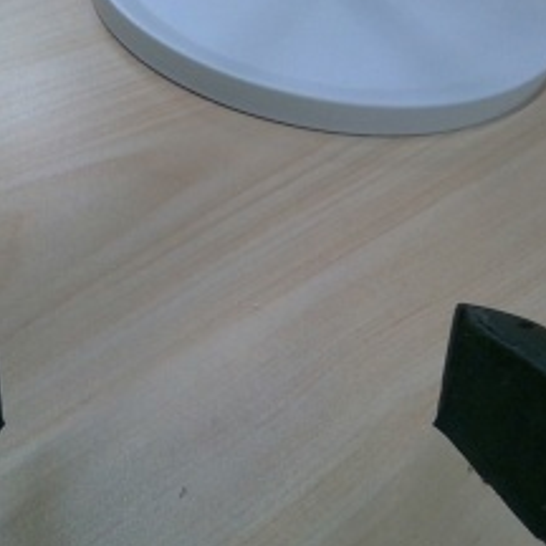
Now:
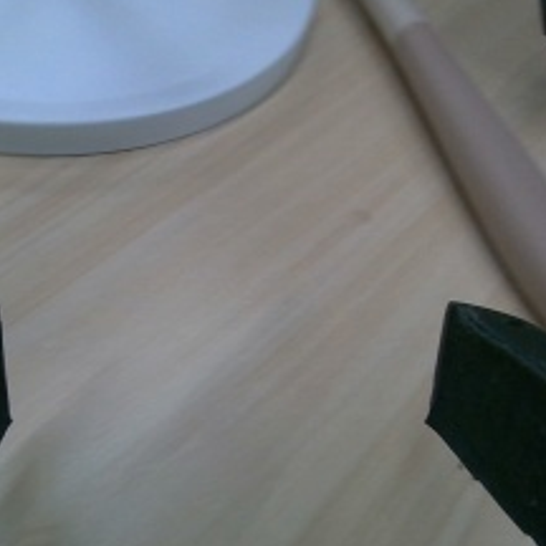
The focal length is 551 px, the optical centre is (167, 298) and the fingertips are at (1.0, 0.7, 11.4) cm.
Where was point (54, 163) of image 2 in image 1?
[345, 139]
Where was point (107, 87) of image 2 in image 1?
[387, 78]
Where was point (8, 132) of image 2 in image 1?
[314, 108]
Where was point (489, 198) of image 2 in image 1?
out of view
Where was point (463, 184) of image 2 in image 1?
out of view
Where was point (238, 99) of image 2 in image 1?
[501, 103]
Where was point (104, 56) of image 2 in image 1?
[385, 53]
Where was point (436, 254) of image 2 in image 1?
out of view
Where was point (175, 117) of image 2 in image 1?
[454, 110]
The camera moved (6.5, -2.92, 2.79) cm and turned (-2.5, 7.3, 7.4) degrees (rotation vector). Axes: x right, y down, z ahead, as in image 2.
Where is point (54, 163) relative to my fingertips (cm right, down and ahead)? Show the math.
In image 1: (345, 139)
Lens distortion: small
Without the rotation = (345, 139) rotated by (2.5, -7.3, -7.4) degrees = (249, 101)
Disparity in x = 249 - 54 = 195 px
Pixels from centre = 249 - 167 = 82 px
Depth = (focal length * move right - pixels from centre * move ahead) / disparity = (551 * 6.5 - 82 * 2.79) / 195 = (3581.5 - 228.78) / 195 = 3352.72 / 195 = 17.2 cm
Right of the camera = (x - centre x) * depth / focal length = (54 - 167) * 17.2 / 551 = -3.5 cm
Down from the camera = (y - centre y) * depth / focal length = (163 - 298) * 17.2 / 551 = -4.2 cm
Offset = (right, down, depth) - fingertips = (-3.5, -4.2, 17.2) - (1.0, 0.7, 11.4) = (-4.5, -4.9, 5.8) cm
If I closed now, would that point be between the fingertips? no
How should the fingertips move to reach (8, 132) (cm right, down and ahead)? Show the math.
In image 1: (314, 108)
Lens distortion: small
Without the rotation = (314, 108) rotated by (2.5, -7.3, -7.4) degrees = (216, 72)
Disparity in x = 216 - 8 = 208 px
Pixels from centre = 216 - 167 = 49 px
Depth = (focal length * move right - pixels from centre * move ahead) / disparity = (551 * 6.5 - 49 * 2.79) / 208 = (3581.5 - 136.71) / 208 = 3444.79 / 208 = 16.6 cm
Right of the camera = (x - centre x) * depth / focal length = (8 - 167) * 16.6 / 551 = -4.8 cm
Down from the camera = (y - centre y) * depth / focal length = (132 - 298) * 16.6 / 551 = -5.0 cm
Offset = (right, down, depth) - fingertips = (-4.8, -5.0, 16.6) - (1.0, 0.7, 11.4) = (-5.8, -5.7, 5.2) cm
If I closed now, would that point be between the fingertips? no
